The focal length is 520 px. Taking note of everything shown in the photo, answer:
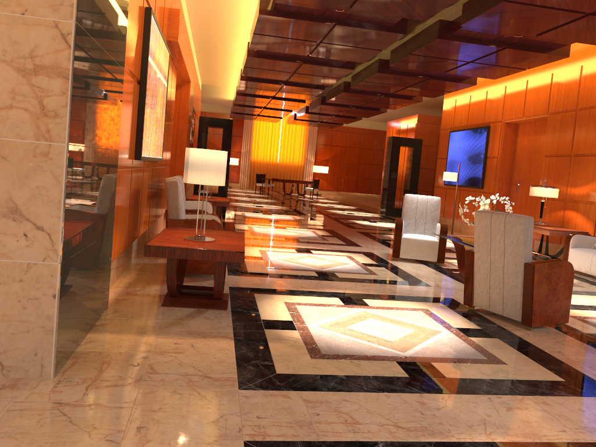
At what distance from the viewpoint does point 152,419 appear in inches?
90.8

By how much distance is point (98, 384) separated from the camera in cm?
261

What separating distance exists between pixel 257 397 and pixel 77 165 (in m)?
1.54

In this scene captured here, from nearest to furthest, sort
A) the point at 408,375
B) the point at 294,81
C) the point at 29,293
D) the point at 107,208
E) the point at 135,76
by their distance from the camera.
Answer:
the point at 29,293, the point at 408,375, the point at 107,208, the point at 135,76, the point at 294,81

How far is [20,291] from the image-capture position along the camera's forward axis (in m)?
2.57

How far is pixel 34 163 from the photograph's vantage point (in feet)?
8.33

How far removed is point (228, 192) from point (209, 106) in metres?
6.99

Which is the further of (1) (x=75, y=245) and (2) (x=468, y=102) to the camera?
(2) (x=468, y=102)

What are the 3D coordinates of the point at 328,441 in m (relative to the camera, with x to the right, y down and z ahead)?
(0.13, 1.04, 2.26)

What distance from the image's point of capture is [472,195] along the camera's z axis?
1241 centimetres

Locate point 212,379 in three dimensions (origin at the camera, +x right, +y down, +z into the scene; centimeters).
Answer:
(-47, 96, 280)

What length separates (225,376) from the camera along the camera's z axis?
284 cm

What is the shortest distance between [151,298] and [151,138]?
2.08m

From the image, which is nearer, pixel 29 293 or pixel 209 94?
pixel 29 293

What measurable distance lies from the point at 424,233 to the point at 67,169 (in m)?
6.03

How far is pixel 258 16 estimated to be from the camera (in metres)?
7.28

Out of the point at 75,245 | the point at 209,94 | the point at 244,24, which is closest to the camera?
the point at 75,245

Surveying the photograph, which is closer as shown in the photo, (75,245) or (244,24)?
(75,245)

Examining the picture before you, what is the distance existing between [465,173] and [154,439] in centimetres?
1173

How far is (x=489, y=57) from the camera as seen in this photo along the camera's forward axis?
8399 mm

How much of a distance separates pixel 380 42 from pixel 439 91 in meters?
4.36

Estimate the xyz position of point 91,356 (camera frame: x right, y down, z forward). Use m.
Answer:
(-1.19, 0.88, 2.96)

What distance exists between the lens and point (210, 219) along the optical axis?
17.1 feet
